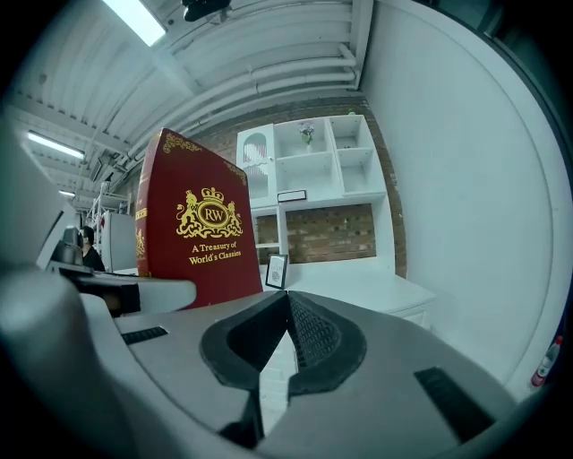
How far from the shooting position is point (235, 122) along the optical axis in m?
1.35

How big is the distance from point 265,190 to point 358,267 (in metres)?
0.90

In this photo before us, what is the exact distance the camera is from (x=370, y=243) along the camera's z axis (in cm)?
102.4

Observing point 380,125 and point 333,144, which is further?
point 380,125

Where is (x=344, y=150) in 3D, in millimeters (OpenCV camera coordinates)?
(376, -504, 795)

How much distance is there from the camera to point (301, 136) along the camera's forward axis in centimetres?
95.4

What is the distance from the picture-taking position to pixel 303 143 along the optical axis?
3.439 feet

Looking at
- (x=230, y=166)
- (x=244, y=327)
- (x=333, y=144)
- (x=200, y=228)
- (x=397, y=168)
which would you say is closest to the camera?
(x=244, y=327)

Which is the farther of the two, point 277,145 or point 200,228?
point 277,145

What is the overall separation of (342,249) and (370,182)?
575mm

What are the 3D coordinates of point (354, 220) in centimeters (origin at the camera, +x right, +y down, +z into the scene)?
(56.1, -4.2, 106.0)

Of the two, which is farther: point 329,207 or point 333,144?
point 329,207

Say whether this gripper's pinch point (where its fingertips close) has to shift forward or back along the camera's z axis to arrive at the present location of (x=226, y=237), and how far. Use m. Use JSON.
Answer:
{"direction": "forward", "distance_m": 0.087}

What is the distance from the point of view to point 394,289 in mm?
532

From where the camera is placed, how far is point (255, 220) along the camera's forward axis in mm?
1211

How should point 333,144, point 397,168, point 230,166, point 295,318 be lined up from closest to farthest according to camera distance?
point 295,318, point 230,166, point 333,144, point 397,168

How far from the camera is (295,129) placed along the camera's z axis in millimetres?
929

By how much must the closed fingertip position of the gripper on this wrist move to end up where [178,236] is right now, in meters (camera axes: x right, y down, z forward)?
(-0.112, -0.042, 0.018)

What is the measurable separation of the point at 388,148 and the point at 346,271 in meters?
1.19

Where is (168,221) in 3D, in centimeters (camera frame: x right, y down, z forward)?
(-12.7, -0.4, 11.8)

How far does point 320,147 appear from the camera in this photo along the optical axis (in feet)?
3.35

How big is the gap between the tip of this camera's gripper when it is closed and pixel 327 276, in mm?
888

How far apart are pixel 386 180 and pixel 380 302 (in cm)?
104.2

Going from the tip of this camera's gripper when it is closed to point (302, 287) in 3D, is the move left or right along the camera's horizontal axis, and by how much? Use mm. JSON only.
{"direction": "right", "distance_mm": 92}

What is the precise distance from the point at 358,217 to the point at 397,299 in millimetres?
743

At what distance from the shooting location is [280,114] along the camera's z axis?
125.0cm

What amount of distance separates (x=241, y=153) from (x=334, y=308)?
1.11m
